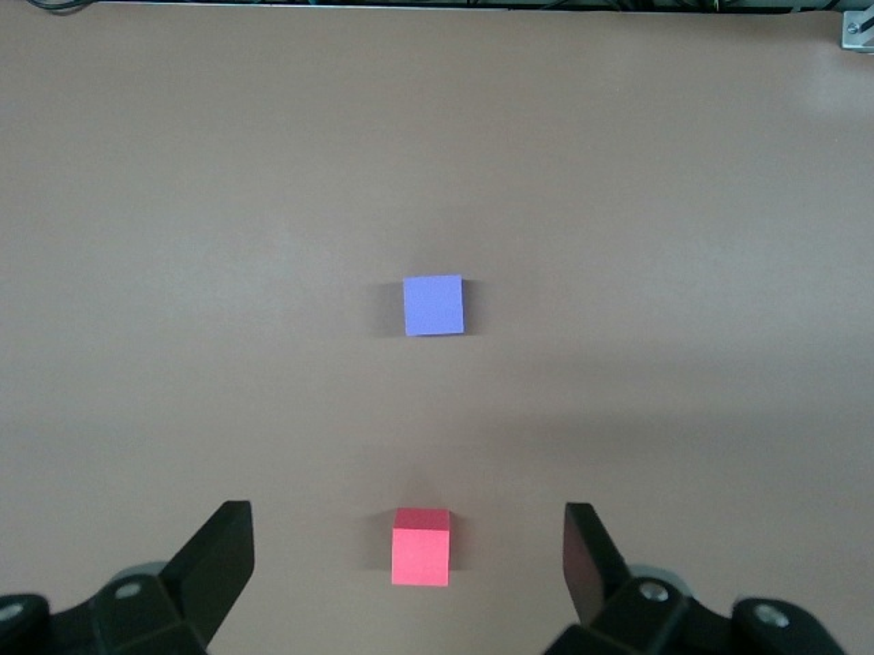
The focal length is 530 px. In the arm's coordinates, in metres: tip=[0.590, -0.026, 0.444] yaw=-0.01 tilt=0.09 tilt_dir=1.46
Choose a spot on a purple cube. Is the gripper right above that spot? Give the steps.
Purple cube: at (432, 299)
Going straight down, the gripper lands at: (430, 386)
Offset right in the picture ~ 0.005 m
Offset up in the picture ~ 0.097 m
Picture right, in the arm's axes = (cos(yaw), sin(yaw)) = (cos(-0.01), sin(-0.01)) = (1.000, -0.010)
Picture up, in the arm's axes = (-sin(yaw), cos(yaw)) = (0.010, 1.000)
Move = offset right * picture right + offset up * picture up = 0.005 * (1.000, -0.010) + 0.097 * (0.010, 1.000) = (0.006, 0.097) m
New position = tip + move = (0.590, -0.026) + (0.006, 0.097) = (0.596, 0.071) m
Length of the move = sqrt(0.006**2 + 0.097**2) = 0.097 m
Lined up (within 0.02 m)? 0.097 >= 0.02, so no
